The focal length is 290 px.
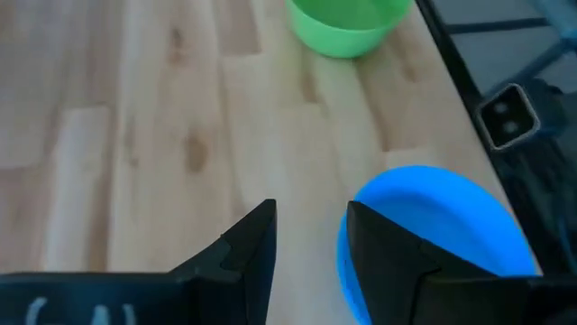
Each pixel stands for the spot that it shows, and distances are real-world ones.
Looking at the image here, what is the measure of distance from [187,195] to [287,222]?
80mm

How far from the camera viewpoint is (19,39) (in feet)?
0.888

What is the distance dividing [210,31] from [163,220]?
0.191m

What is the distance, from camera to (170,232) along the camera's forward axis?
213mm

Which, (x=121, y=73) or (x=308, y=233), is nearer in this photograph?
(x=308, y=233)

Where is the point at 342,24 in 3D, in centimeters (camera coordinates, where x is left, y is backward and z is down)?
(-5.4, -30.2, -14.7)

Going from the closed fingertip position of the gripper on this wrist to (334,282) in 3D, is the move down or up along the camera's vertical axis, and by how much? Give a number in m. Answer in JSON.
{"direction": "down", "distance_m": 0.063}

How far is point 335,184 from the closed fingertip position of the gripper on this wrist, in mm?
130

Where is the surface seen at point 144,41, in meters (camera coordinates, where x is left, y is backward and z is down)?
(0.141, -0.280, -0.121)

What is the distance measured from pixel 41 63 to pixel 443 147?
14.50 inches

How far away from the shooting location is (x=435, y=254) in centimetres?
6.8

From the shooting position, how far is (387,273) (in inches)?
2.89

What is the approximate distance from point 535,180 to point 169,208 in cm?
30.6

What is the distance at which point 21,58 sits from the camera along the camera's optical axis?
0.262 meters

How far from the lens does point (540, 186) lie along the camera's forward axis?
0.248 m

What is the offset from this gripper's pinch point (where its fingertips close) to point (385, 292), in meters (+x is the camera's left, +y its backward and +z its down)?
(-0.014, 0.035, 0.013)

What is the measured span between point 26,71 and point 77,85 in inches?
1.87

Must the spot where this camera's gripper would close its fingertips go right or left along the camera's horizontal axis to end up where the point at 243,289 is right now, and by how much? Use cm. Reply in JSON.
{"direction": "left", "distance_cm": 1.9}

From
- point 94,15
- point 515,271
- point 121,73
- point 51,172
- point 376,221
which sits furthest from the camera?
point 94,15

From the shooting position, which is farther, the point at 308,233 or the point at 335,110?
the point at 335,110

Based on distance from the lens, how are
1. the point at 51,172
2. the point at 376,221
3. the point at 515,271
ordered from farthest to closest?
1. the point at 51,172
2. the point at 515,271
3. the point at 376,221

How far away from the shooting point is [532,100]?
0.800 feet

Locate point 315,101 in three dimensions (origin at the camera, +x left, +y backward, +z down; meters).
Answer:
(-0.022, -0.267, -0.059)

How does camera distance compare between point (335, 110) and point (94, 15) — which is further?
point (94, 15)

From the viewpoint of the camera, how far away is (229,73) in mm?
272

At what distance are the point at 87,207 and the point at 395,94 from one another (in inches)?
10.84

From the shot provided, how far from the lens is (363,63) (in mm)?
288
